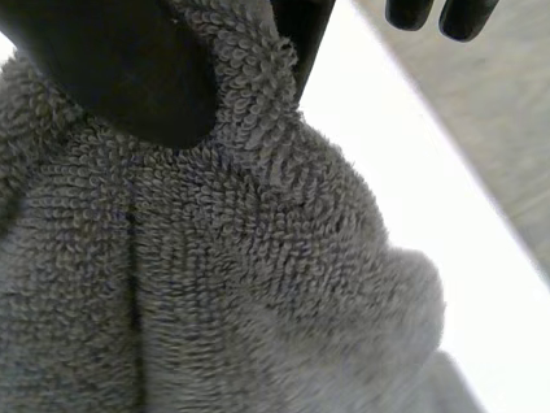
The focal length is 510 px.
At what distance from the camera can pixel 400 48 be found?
0.838m

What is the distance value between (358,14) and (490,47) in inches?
9.08

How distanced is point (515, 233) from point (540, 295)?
0.095 meters

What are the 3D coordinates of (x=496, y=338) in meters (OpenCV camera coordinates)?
(0.221, 0.131, 0.528)

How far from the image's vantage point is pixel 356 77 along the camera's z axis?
0.700 meters

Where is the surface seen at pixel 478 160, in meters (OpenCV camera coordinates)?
(0.288, -0.066, 0.734)

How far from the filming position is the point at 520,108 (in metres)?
0.697

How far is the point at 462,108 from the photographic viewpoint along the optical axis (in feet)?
2.479

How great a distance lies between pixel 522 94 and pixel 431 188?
0.204 m

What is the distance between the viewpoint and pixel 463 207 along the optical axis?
650 mm

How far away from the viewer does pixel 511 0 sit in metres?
0.712

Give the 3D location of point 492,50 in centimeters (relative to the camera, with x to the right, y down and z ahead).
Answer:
(31.1, -22.4, 72.9)

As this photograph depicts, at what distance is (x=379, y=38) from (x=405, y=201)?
373mm

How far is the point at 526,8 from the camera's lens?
698mm

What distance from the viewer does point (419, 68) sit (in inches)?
31.88

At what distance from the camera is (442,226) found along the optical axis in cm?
60.0

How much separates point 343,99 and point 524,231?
296mm
